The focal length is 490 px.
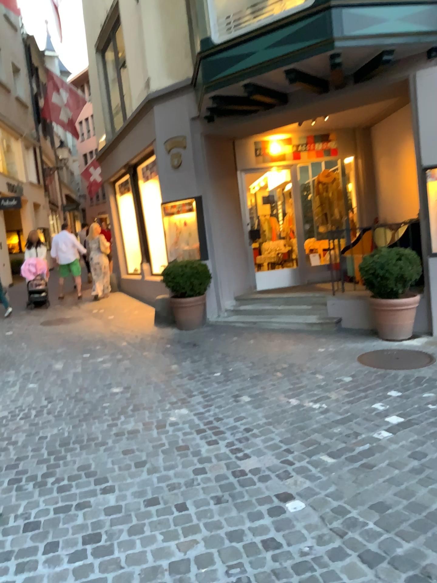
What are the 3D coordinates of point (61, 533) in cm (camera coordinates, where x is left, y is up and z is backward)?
(76, -120, -235)

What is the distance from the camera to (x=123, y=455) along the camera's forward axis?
3.15m

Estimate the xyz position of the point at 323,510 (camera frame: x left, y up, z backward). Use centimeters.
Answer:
(-52, -110, -238)

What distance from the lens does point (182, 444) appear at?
327 cm

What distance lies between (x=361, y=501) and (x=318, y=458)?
1.64 ft

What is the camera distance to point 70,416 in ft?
13.0

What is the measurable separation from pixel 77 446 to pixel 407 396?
2.52 meters

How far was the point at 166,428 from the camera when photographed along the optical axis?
3.57m

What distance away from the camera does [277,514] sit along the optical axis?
238cm

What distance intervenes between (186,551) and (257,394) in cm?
207

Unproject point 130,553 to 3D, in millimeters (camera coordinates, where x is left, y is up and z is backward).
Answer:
(393, -1200, -2172)

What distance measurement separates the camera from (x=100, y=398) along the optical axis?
14.4 feet

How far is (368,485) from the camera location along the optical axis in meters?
2.56

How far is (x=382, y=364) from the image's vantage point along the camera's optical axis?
4.71 m

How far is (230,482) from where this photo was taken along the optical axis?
2713 mm
